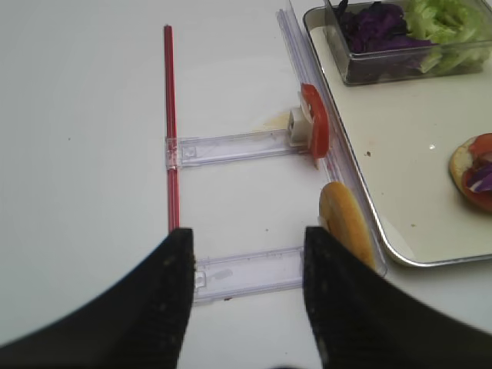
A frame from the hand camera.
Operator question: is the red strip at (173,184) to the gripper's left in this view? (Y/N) Y
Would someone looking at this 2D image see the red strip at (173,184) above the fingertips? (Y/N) Y
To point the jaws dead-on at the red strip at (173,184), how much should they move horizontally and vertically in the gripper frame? 0.074 m left; 0.088 m down
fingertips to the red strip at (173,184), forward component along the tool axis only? 0.251 m
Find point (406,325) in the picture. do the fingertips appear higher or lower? higher
